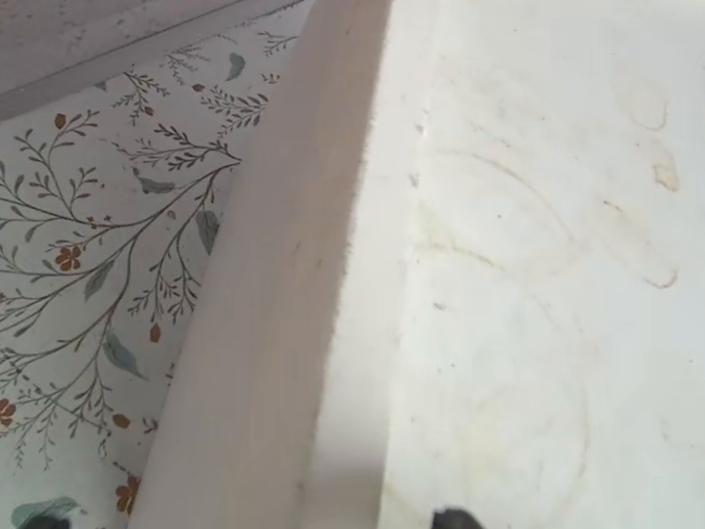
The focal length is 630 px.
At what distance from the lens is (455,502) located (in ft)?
0.463

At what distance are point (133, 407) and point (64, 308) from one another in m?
0.066

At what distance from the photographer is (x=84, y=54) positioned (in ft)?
1.342

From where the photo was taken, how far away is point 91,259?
1.200ft

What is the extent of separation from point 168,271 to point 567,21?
263 millimetres

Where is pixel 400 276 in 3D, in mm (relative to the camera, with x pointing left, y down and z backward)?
(-8, 2, -124)

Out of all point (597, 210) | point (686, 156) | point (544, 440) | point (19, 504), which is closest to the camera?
point (544, 440)

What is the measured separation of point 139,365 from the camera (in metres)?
0.355

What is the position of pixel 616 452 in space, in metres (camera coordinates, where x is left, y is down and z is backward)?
(-0.059, 0.039, -0.162)

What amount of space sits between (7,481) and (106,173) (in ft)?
0.572

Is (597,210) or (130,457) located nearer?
(597,210)

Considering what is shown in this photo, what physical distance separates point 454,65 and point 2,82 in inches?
13.19

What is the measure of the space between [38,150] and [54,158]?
0.011 metres

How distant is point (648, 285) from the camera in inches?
7.28

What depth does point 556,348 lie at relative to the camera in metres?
0.163

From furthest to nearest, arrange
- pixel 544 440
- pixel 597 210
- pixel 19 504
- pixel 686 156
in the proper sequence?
pixel 19 504, pixel 686 156, pixel 597 210, pixel 544 440

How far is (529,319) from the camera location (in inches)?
6.36

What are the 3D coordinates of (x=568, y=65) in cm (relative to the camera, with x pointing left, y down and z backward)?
(-6.5, -5.9, -20.0)

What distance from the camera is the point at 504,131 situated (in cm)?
17.7

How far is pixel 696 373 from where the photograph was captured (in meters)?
0.183

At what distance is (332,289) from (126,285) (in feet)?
0.921

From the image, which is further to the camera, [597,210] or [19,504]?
[19,504]
